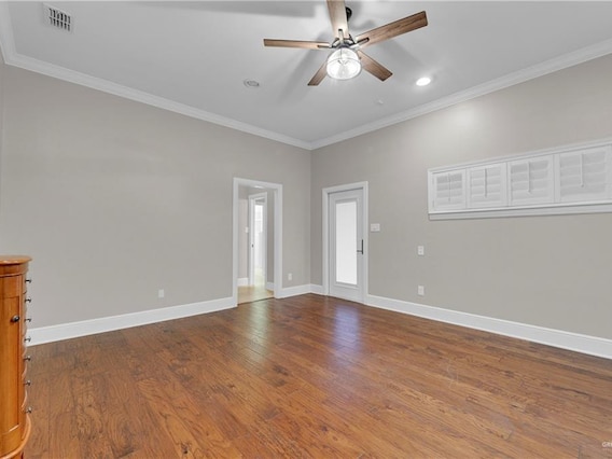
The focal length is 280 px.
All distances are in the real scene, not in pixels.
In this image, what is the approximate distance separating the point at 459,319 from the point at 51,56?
5715mm

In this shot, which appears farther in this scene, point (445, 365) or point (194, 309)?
point (194, 309)

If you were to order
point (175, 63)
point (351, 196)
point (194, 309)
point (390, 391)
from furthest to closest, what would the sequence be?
point (351, 196) → point (194, 309) → point (175, 63) → point (390, 391)

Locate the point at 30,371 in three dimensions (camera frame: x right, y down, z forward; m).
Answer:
(-2.41, 1.25, 2.56)

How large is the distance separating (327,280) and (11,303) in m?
4.74

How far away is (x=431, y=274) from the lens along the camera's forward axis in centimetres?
395

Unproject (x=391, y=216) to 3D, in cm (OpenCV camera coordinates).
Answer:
(142, -22, 448)

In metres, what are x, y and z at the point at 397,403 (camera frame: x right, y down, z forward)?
(0.67, 1.28, 2.00)

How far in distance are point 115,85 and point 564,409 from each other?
5.56m

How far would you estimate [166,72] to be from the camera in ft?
11.0

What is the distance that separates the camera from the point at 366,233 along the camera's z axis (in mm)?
4823

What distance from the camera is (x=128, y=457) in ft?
5.21

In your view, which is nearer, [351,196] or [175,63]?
[175,63]

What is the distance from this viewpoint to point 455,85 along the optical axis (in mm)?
3474

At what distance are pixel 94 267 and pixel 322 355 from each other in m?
2.96

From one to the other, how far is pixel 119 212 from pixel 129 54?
186 cm

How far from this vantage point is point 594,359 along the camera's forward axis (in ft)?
8.45

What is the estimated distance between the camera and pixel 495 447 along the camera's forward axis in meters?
1.56

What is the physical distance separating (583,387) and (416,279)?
2.13 metres

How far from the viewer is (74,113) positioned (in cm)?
346

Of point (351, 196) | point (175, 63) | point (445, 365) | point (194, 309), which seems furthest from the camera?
point (351, 196)

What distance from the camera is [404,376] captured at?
2.38m

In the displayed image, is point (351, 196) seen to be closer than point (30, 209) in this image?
No
